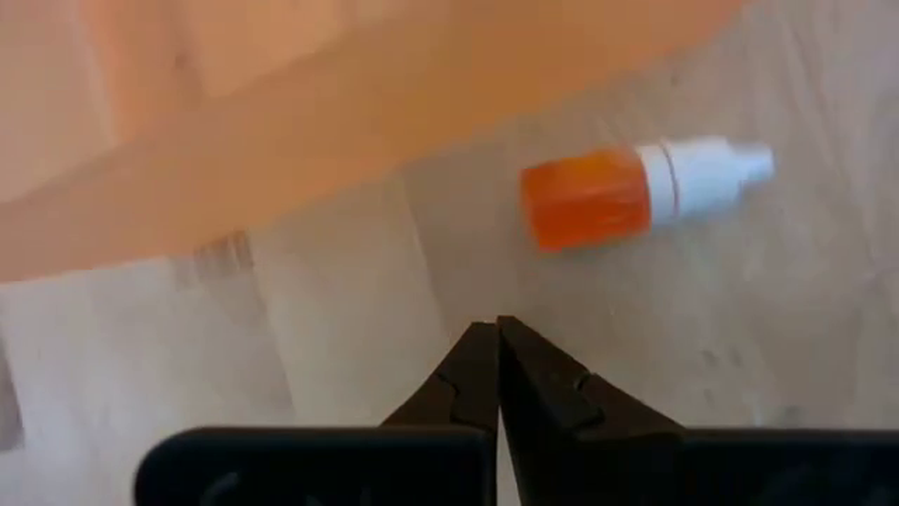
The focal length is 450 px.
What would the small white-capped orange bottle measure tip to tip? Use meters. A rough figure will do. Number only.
0.05

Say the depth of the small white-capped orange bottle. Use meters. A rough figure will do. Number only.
0.10

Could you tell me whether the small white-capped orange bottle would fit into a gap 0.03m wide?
yes

